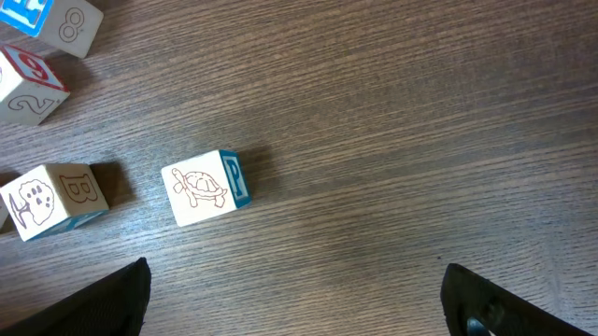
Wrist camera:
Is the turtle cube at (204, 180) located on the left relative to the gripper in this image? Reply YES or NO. YES
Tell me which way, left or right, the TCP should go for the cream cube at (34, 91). Looks like left.
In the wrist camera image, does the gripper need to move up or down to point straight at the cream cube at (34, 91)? Up, in the image.
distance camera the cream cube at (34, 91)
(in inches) Roughly 6.4 inches.
